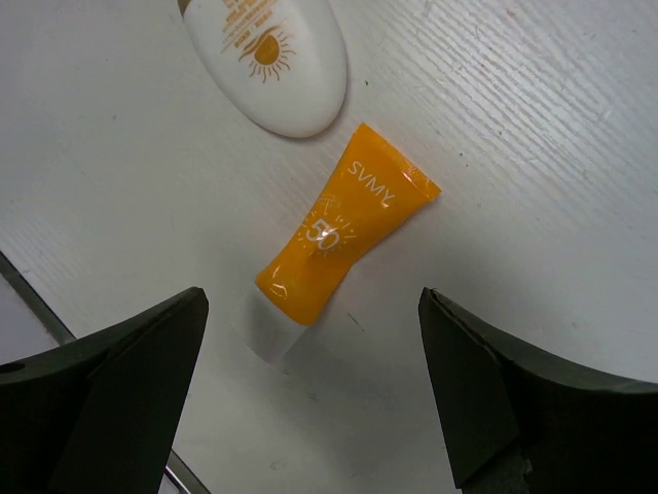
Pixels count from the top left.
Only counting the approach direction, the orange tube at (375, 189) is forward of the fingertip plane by 5 centimetres.
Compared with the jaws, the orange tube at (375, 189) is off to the right.
